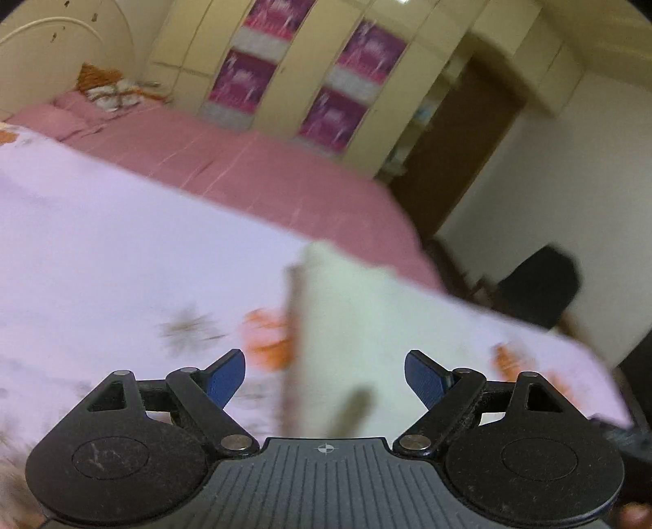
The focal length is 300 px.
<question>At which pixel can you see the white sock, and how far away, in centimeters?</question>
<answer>Not found</answer>
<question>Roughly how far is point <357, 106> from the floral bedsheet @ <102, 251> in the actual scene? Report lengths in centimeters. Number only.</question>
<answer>214.6</answer>
